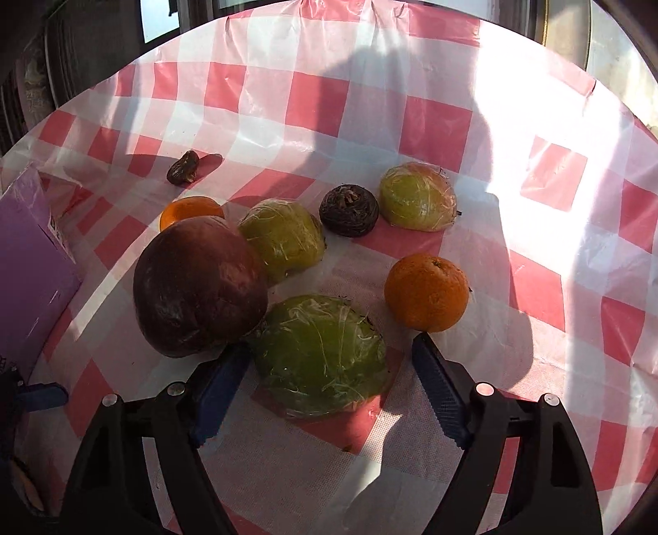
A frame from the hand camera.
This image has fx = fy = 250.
How much distance separates the camera from the large dark purple fruit near (198, 288)? Give it in millimeters. Format: JSON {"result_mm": 81}
how far away is the point at (231, 258) from the camera in this shot
Give it in millimeters. Format: JSON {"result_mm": 92}
Where along the depth axis is the dark round fruit near (350, 210), counting from the camera? Give it in millimeters. Format: JSON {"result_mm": 157}
Please compare the red-and-white checked cloth near (436, 124) and the point at (247, 143) and say which is nearer to the camera. Format: JSON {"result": "red-and-white checked cloth near (436, 124)"}
Could you estimate how far the point at (289, 198) is from the camera? Give it in millimeters. Format: JSON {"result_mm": 195}
Pick the farther one: the point at (470, 174) or the point at (206, 143). Format: JSON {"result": "point at (206, 143)"}
